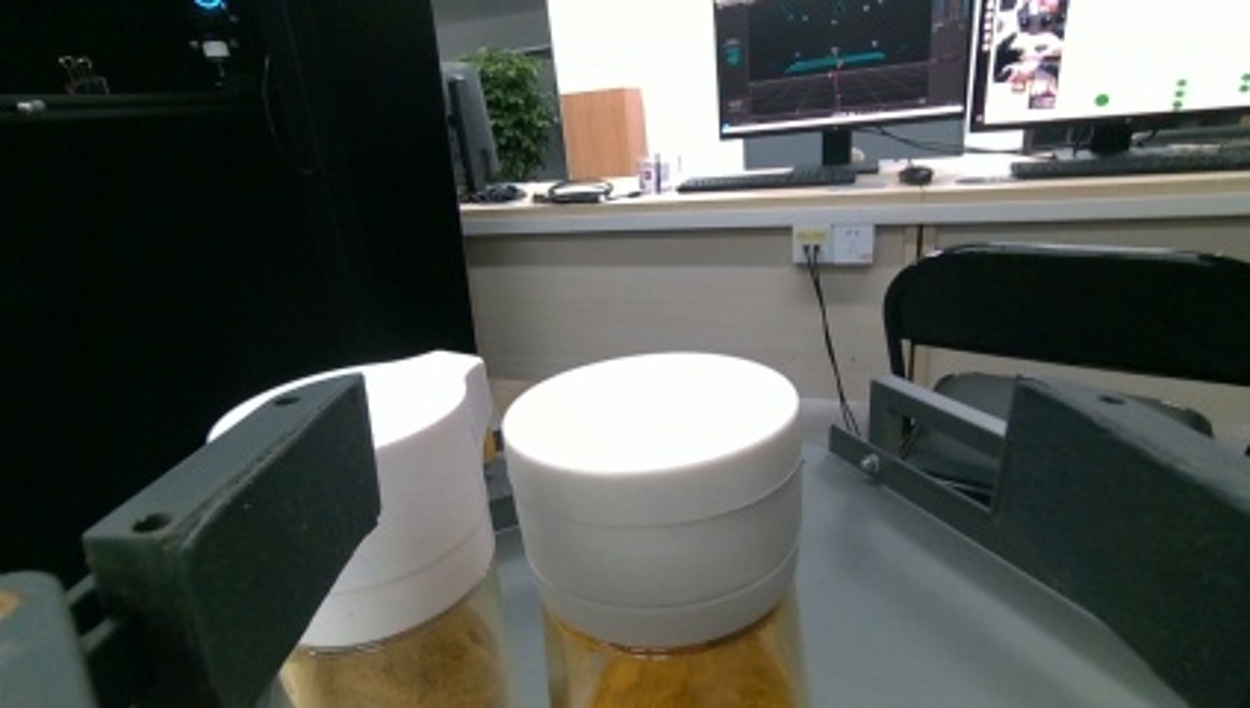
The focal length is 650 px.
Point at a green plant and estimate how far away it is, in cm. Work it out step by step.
Location: (517, 104)
Edges: (498, 50), (533, 168)
Size in the image = √((533 - 498)² + (168 - 50)²) = 123 px
Physical size ≈ 70.6 cm
Depth = focal length · physical size / size in the image = 650 · 70.6 / 123 = 373.1 cm
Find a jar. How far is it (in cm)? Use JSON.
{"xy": [402, 641], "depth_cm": 15.8}
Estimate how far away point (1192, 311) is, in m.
0.681
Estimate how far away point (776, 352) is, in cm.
155.7
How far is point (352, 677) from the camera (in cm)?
15.7
